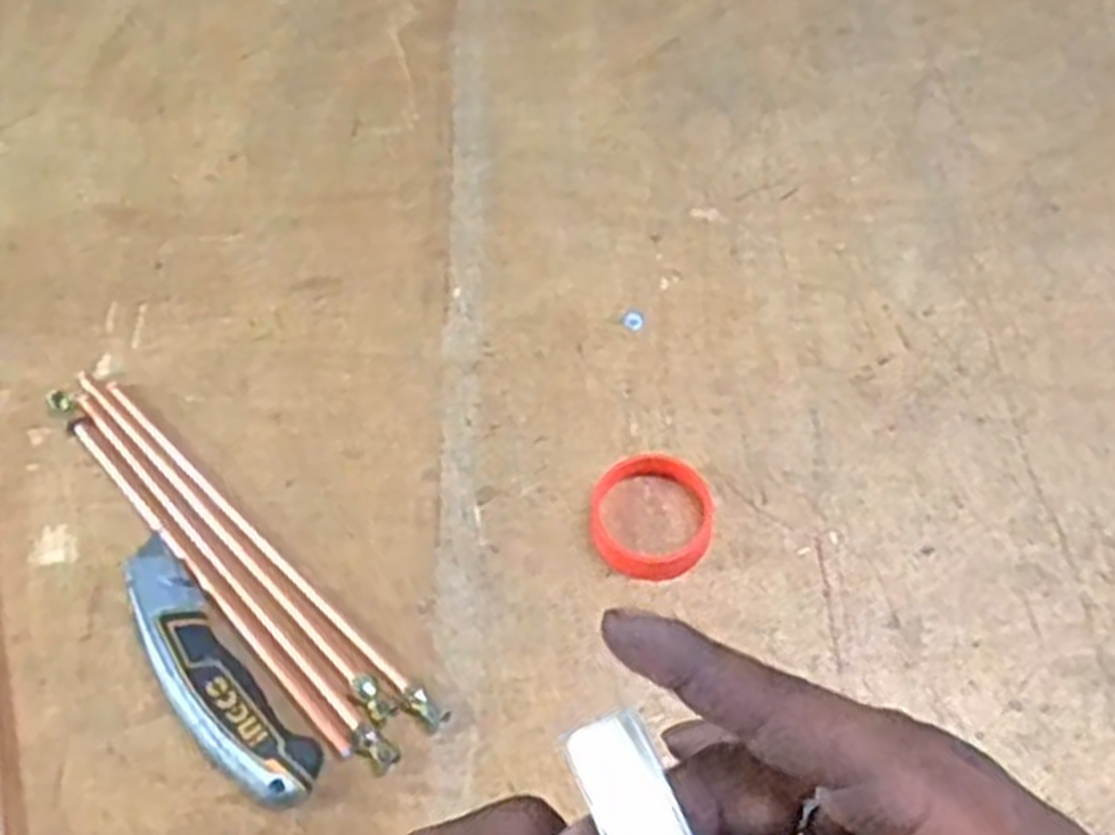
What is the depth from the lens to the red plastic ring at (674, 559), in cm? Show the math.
Edges: (651, 453), (651, 582)
Real size across the view ~ 7.2 cm
Apparent size = 582 - 453 = 129 px
Focal length ~ 1070 px
Distance = focal length * real size / apparent size = 1070 * 7.2 / 129 = 59.7 cm
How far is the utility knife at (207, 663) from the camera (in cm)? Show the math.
Edges: (123, 565), (301, 799)
Real size across the view ~ 15.4 cm
Apparent size = sqrt((301 - 123)**2 + (799 - 565)**2) = 294 px
Distance = focal length * real size / apparent size = 1070 * 15.4 / 294 = 56.0 cm
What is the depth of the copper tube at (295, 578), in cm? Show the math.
Edges: (112, 411), (436, 730)
Real size across the view ~ 25.7 cm
Apparent size = sqrt((436 - 112)**2 + (730 - 411)**2) = 455 px
Distance = focal length * real size / apparent size = 1070 * 25.7 / 455 = 60.4 cm
